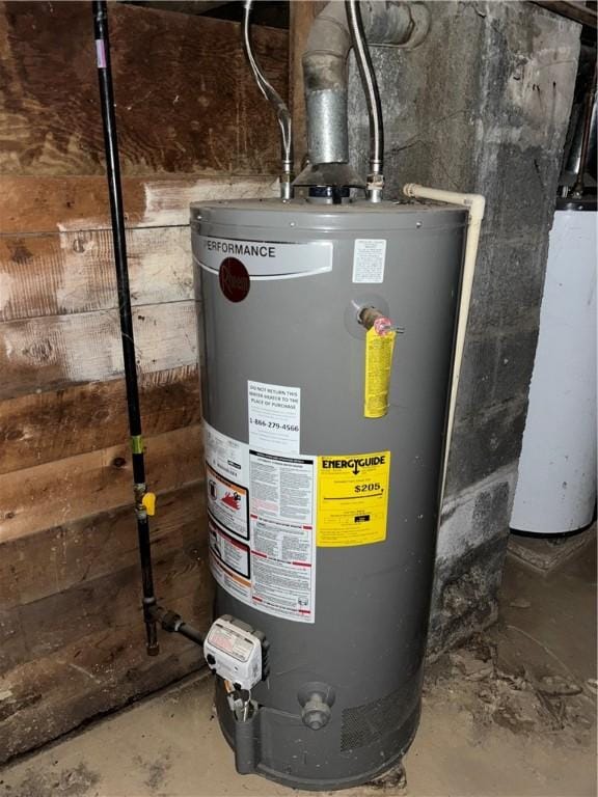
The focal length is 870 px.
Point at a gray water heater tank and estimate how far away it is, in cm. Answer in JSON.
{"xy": [324, 465], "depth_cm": 166.6}
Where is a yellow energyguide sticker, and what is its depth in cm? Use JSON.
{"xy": [352, 499], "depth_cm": 169.9}
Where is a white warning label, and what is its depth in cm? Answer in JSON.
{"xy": [263, 526], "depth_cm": 175.4}
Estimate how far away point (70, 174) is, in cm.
173.0
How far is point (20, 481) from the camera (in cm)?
184.5
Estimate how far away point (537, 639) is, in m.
2.460
